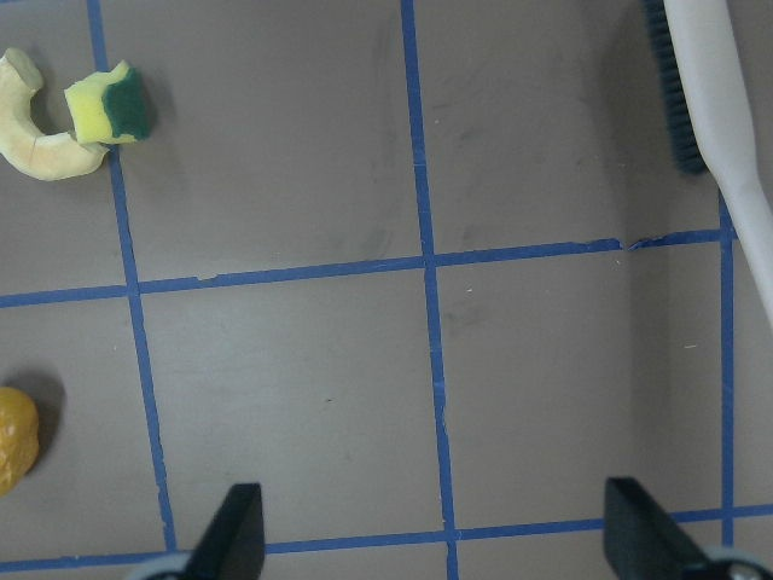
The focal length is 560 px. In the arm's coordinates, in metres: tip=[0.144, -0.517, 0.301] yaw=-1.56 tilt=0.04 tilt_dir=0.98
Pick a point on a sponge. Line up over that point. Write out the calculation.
Sponge: pixel (105, 103)
Going straight down, the gripper lands at: (416, 333)
Error right in the picture ≈ -0.216 m
Error up in the picture ≈ 0.177 m
Picture right, in the arm's axes = (cos(yaw), sin(yaw)) = (cos(-1.56), sin(-1.56)) = (0.011, -1.000)
Picture up, in the arm's axes = (-sin(yaw), cos(yaw)) = (1.000, 0.011)
Move = error right × picture right + error up × picture up = -0.216 × (0.011, -1.000) + 0.177 × (1.000, 0.011) = (0.175, 0.218) m
Goal = tip + move = (0.144, -0.517) + (0.175, 0.218) = (0.319, -0.299) m
Length of the move = √(0.175² + 0.218²) = 0.280 m
Lined up before the move (within 0.02 m)? 0.280 ≥ 0.02, so no
